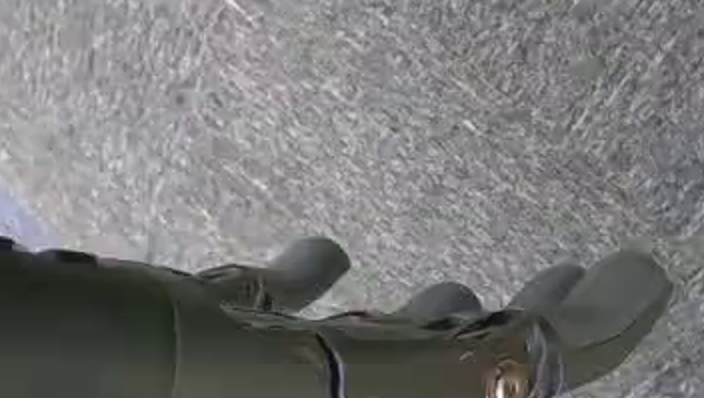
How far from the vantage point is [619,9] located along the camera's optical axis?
2.133 ft

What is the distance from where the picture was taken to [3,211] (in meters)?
1.442

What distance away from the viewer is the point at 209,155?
1047mm

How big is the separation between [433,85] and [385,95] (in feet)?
0.195

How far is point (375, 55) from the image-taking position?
2.693ft

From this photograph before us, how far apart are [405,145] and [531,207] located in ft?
0.464

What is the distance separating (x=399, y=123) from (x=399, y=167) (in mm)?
49

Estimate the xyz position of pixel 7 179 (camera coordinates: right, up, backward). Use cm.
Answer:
(-52.7, 3.2, -138.3)

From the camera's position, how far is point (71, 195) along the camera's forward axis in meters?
1.285

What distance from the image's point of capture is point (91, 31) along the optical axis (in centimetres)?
107.8

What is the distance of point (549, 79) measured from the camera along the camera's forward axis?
71.5 centimetres

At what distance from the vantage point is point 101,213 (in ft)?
4.120

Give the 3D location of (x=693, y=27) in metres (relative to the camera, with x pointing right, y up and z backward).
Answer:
(0.254, 0.128, -0.621)

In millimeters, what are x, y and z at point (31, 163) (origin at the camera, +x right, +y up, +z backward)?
(-467, 54, -1316)

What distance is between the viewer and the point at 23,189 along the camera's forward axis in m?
1.366
